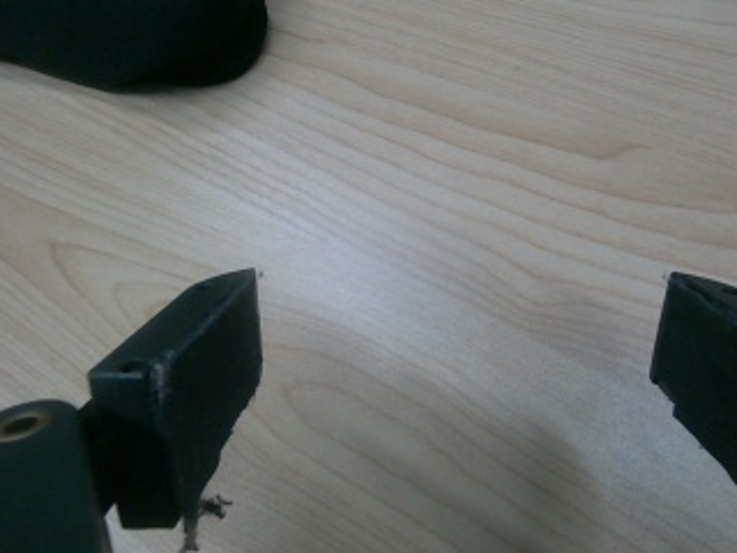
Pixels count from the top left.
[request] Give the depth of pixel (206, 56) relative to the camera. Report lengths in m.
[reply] 0.207
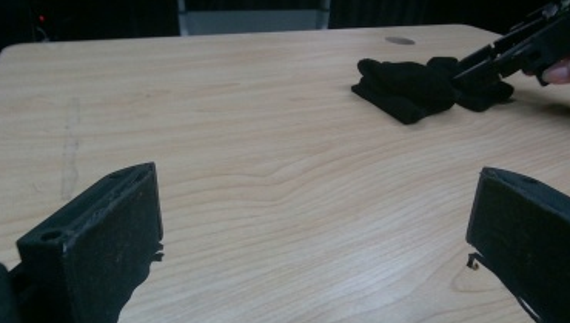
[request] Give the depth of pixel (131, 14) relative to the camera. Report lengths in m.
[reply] 1.418
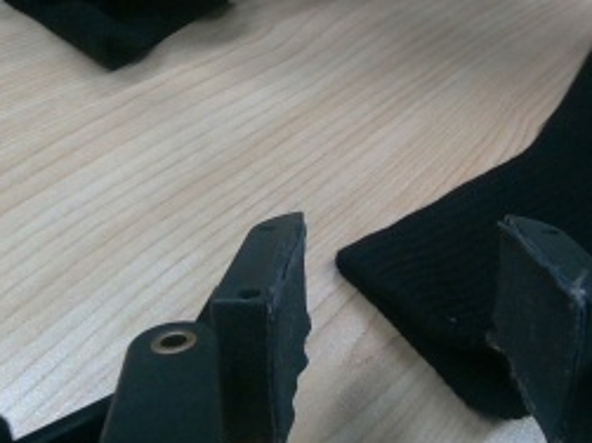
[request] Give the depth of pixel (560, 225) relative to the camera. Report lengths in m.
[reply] 0.162
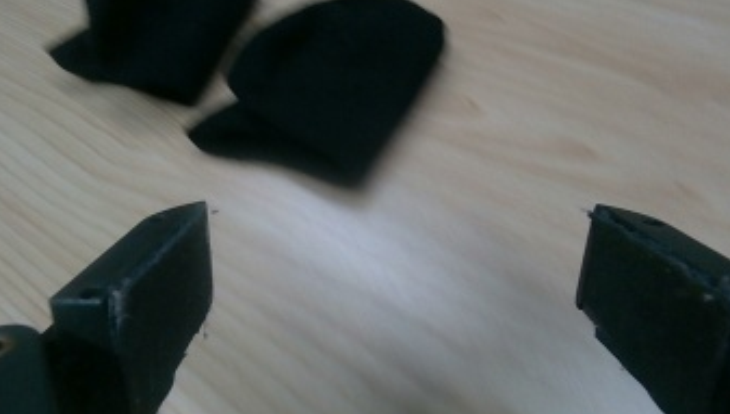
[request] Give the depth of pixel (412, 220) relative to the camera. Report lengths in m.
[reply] 0.174
